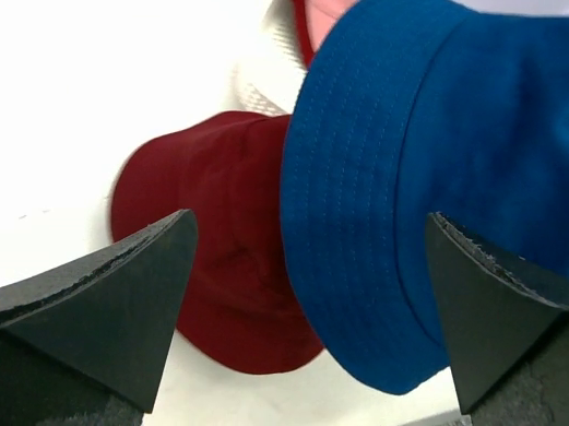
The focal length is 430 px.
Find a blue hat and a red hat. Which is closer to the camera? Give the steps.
Blue hat: pixel (514, 168), depth ≈ 17.1 cm
Red hat: pixel (215, 168), depth ≈ 29.0 cm
Comparison: 17.1 < 29.0
Closer: blue hat
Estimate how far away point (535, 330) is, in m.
0.070
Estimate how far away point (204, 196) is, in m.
0.286
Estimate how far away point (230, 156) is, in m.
0.285
